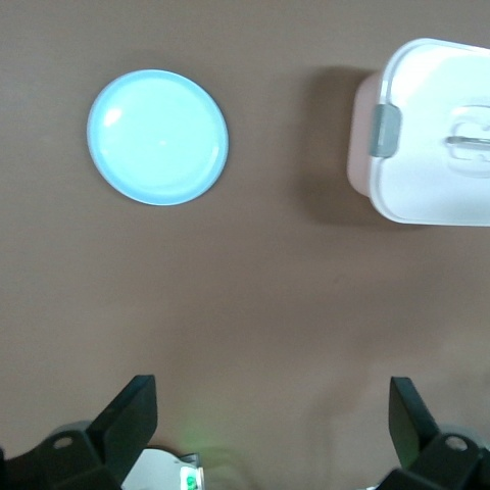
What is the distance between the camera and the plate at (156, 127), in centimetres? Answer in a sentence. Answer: The plate at (156, 127) has a depth from the camera of 55.6 cm.
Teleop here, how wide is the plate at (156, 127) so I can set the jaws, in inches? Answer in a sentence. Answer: The plate at (156, 127) is approximately 7.5 in in width.
